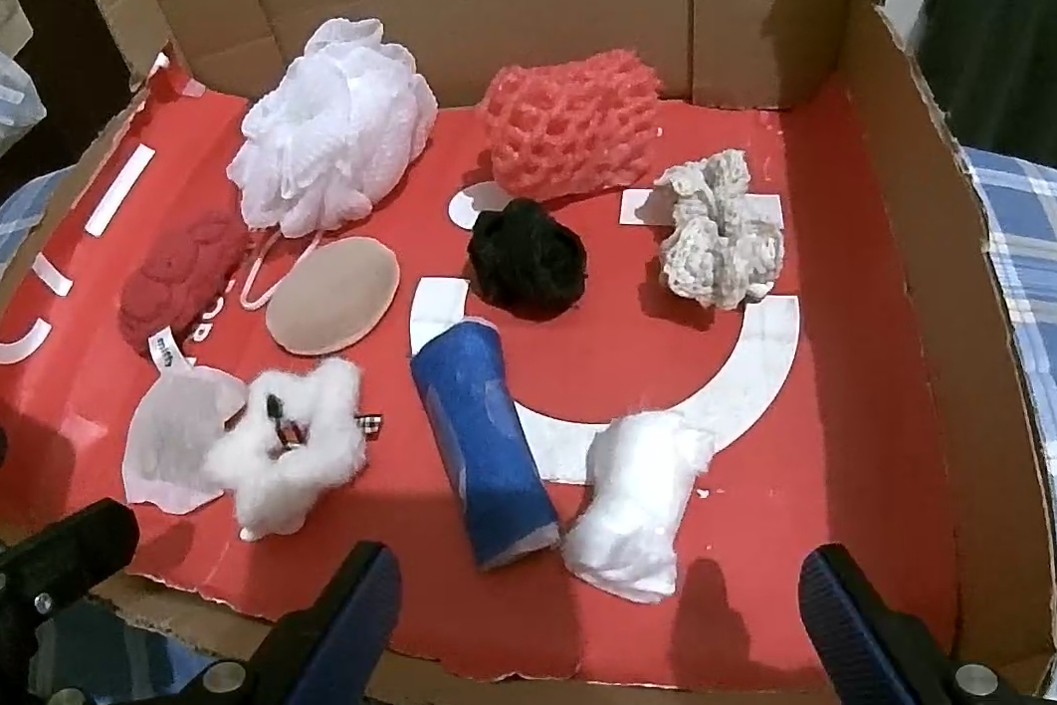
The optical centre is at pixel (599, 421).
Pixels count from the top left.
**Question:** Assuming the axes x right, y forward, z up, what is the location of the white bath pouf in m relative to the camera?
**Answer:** [-0.095, 0.200, 0.093]

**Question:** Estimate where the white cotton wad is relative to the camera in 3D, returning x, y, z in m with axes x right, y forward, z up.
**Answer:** [0.011, 0.154, -0.030]

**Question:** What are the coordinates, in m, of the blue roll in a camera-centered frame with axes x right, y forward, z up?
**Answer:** [-0.030, 0.167, -0.023]

